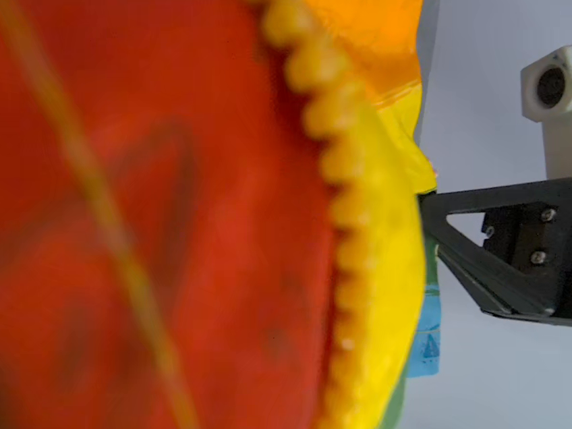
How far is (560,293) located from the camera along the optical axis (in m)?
0.207

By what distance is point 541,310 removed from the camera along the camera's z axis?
0.697 ft

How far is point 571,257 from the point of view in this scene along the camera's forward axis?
0.204m

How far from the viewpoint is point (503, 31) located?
1.689 ft
